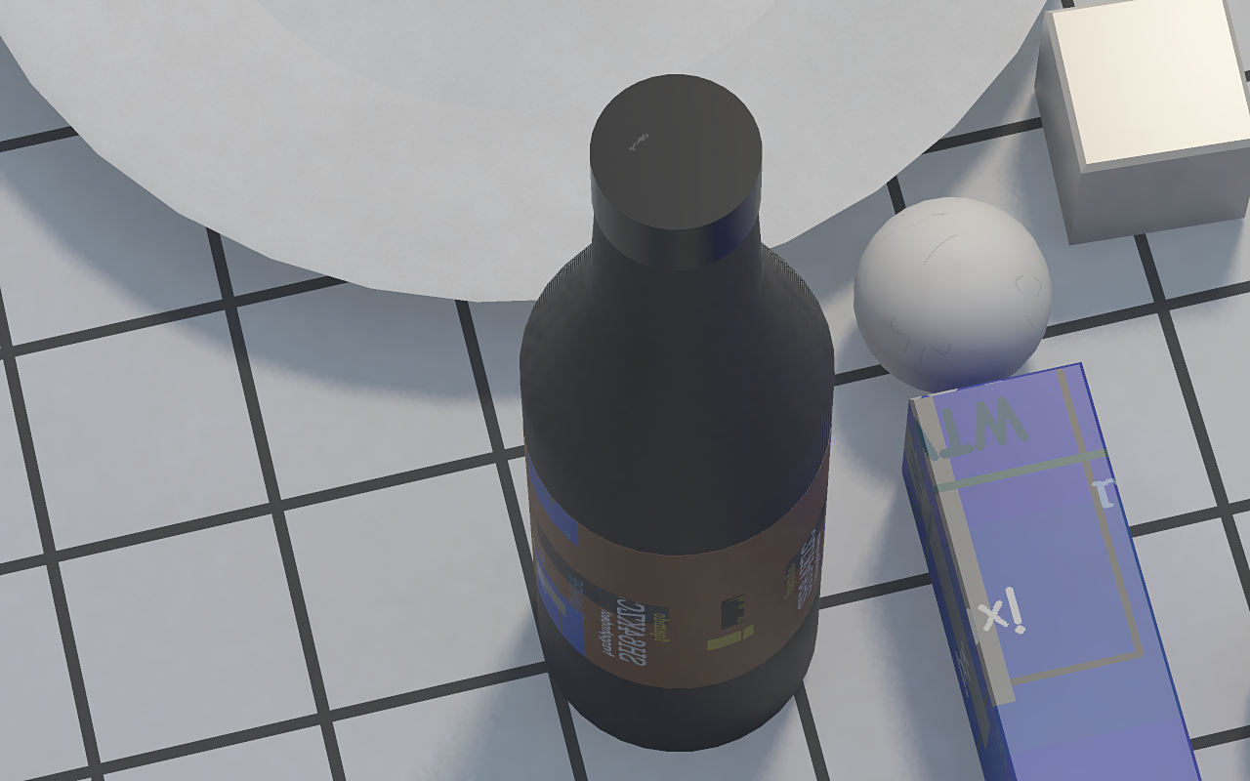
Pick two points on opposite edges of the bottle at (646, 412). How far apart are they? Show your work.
True span ≈ 5.8 cm
Opposite edges: (522, 412), (831, 412)
Span in the image = 831 - 522 = 309 px
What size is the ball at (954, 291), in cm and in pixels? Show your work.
True span ≈ 4.2 cm
Opposite edges: (854, 313), (1048, 271)
Span in the image = √((1048 - 854)² + (313 - 271)²) = 198 px
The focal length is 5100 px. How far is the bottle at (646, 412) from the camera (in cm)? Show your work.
Distance from the camera = focal length · true span / span in the image = 5100 · 5.8 / 309 = 95.7 cm
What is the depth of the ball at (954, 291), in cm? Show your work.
Distance from the camera = focal length · true span / span in the image = 5100 · 4.2 / 198 = 108.2 cm
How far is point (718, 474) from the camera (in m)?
0.95
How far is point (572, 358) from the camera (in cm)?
94.4
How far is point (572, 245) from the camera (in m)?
1.11
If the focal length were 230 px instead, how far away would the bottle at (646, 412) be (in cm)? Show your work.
Distance from the camera = focal length · true span / span in the image = 230 · 5.8 / 309 = 4.3 cm
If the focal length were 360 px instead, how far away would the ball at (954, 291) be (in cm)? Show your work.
Distance from the camera = focal length · true span / span in the image = 360 · 4.2 / 198 = 7.6 cm
